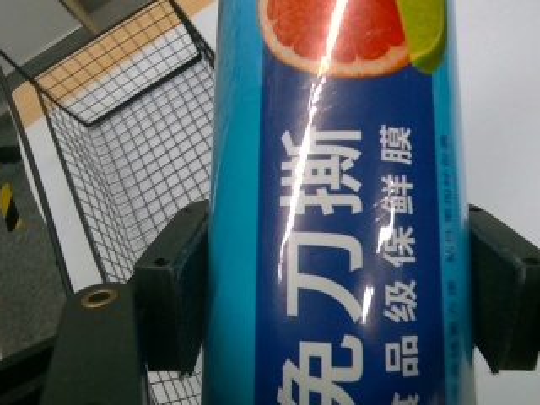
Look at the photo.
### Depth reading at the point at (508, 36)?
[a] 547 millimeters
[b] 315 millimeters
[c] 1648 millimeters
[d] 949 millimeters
b

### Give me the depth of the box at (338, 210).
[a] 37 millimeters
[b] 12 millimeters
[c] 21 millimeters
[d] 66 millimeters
d

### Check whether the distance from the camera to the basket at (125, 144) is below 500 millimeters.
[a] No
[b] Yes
b

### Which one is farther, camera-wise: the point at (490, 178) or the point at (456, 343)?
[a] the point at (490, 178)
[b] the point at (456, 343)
a

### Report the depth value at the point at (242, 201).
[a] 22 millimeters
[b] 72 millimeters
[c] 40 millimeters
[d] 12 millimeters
b

